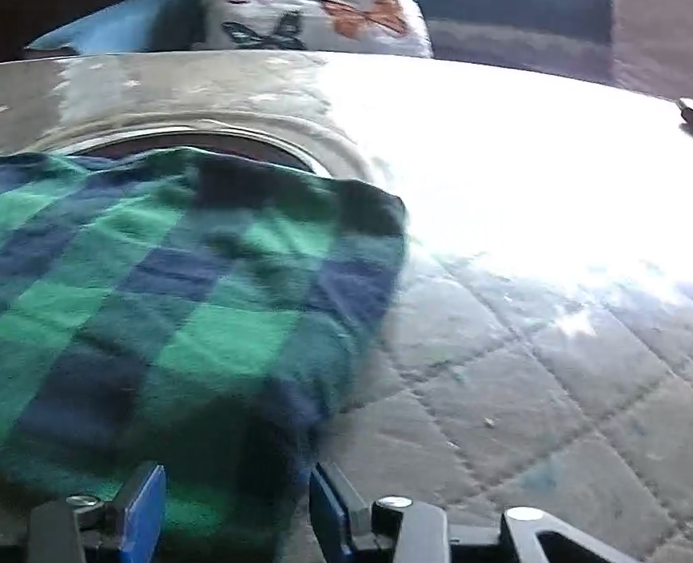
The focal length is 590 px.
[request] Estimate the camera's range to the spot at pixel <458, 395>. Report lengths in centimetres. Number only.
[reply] 21.8
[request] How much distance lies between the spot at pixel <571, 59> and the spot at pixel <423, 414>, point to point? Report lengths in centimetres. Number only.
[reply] 176.6
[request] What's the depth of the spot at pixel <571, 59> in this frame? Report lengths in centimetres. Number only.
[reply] 166.3
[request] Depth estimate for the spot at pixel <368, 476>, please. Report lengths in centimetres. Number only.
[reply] 18.8
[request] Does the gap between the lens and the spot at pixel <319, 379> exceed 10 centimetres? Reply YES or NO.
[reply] YES
